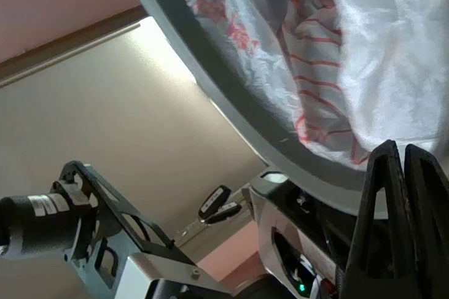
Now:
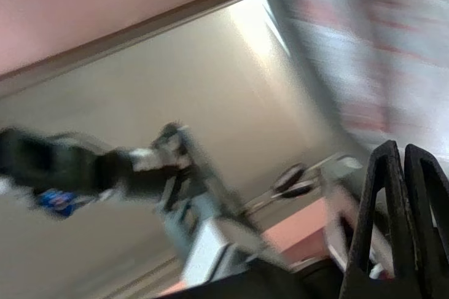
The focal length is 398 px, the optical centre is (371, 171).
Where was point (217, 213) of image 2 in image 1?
[138, 249]
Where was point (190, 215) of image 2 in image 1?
[107, 256]
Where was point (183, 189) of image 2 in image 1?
[95, 230]
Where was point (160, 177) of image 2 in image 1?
[68, 219]
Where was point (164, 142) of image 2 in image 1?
[69, 181]
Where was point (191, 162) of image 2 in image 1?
[100, 200]
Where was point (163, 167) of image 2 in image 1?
[71, 208]
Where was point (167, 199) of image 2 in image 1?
[76, 244]
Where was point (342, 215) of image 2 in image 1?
[275, 232]
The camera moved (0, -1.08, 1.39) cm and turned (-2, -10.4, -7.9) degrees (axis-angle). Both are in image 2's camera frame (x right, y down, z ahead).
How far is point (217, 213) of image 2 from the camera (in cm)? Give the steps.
In image 1: (138, 249)
Lens distortion: small
With the camera's turn undone = (138, 249) rotated by (2, 10.4, 7.9) degrees = (221, 204)
Parallax in y = 204 − 213 = -9 px, too small to triangulate
Depth by eye ≈ 54.5 cm
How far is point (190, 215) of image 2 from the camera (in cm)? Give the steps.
In image 1: (107, 256)
Lens distortion: small
With the camera's turn undone = (107, 256) rotated by (2, 10.4, 7.9) degrees = (195, 206)
Parallax in y = 206 − 215 = -9 px, too small to triangulate
Depth by eye ≈ 60.7 cm
